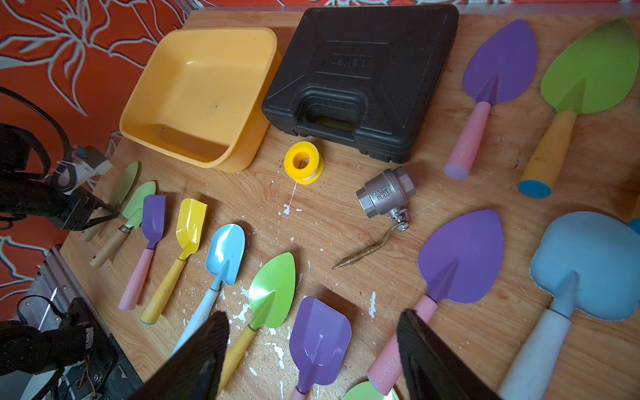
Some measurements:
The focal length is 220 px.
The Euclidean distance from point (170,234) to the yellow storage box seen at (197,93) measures 30.8 centimeters.
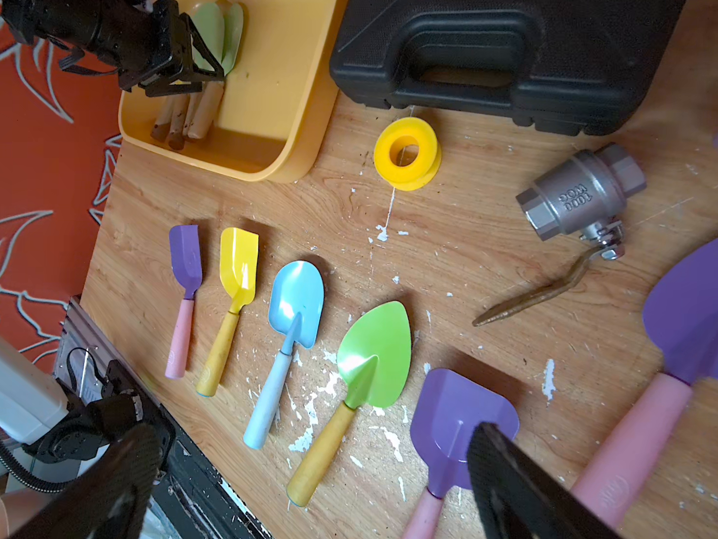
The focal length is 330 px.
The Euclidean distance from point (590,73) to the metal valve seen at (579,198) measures 7.1 centimeters.
